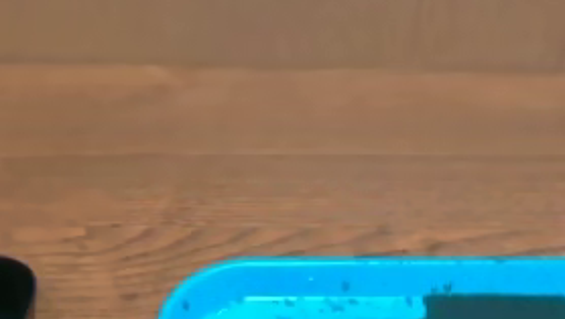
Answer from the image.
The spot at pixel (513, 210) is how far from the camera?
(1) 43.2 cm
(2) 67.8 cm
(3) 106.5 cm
(1) 43.2 cm
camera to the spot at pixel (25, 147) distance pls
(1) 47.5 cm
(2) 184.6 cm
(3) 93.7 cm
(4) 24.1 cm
(1) 47.5 cm
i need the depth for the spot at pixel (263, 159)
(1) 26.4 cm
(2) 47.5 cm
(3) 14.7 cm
(2) 47.5 cm
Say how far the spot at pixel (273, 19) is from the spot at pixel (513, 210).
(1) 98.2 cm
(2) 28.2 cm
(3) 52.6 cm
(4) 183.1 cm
(2) 28.2 cm
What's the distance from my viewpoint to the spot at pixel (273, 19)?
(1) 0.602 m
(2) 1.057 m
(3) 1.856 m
(1) 0.602 m
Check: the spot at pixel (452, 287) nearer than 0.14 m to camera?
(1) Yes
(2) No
(2) No
